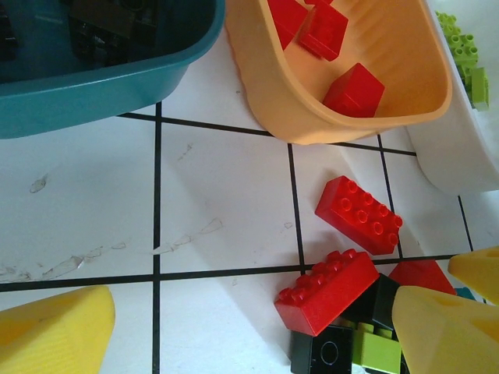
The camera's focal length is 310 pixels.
Operator: does the gripper need to shift right to line up with the orange tub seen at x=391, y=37
Return a boolean.
Robot: true
Operator: The green brick seen at x=376, y=352 — how much sideways and how much up or down to line up?
Robot: right 7.7 cm, down 10.0 cm
Operator: How far must the end effector move forward until its tips are level with the green brick seen at x=376, y=352?
Robot: 5.4 cm
Operator: How far forward, along the gripper's axis, is the orange tub from the tips of the jaws?
Robot: 23.7 cm
